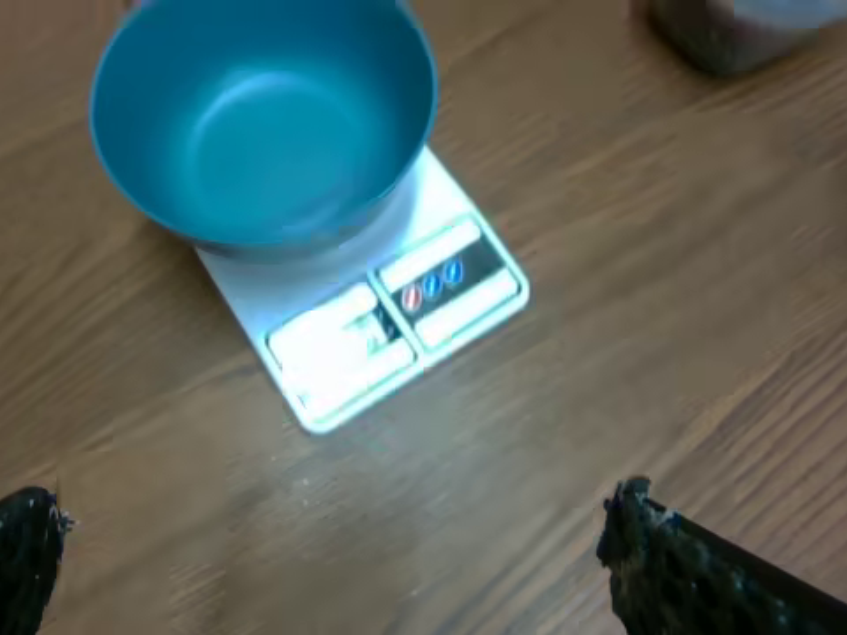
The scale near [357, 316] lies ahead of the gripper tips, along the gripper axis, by 8.6 inches.
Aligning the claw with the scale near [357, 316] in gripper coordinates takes 0.4 inches right and 2.7 inches down.
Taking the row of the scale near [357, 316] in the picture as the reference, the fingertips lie below it.
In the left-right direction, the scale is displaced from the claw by 0.4 inches right.
